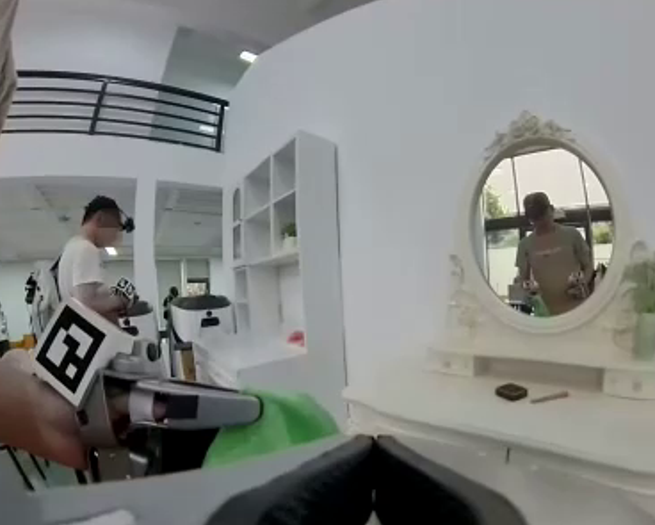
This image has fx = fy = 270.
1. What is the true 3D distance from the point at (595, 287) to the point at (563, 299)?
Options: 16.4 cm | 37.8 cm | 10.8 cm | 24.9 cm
10.8 cm
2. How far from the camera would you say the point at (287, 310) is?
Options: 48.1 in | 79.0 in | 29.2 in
79.0 in
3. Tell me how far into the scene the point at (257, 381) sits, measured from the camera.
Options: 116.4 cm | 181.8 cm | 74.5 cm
116.4 cm
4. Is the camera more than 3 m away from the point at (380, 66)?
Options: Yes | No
No
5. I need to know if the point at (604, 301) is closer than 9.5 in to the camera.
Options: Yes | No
No
